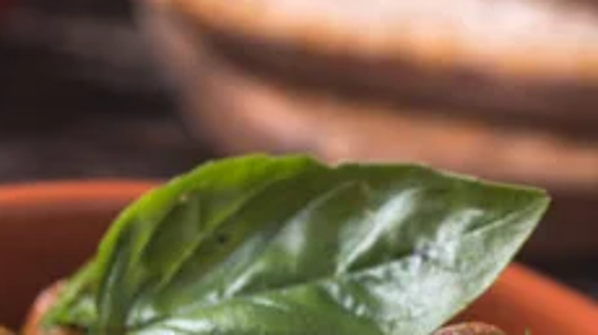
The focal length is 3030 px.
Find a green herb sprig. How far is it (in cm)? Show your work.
Location: (297, 271)
Edges: (53, 312), (531, 229)
Apparent size = sqrt((531 - 53)^2 + (312 - 229)^2) = 485 px
Actual size: about 5.7 cm
Depth = focal length * actual size / apparent size = 3030 * 5.7 / 485 = 35.6 cm
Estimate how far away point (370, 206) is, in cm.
35.9
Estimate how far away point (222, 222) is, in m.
0.366
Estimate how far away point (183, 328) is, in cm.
35.3
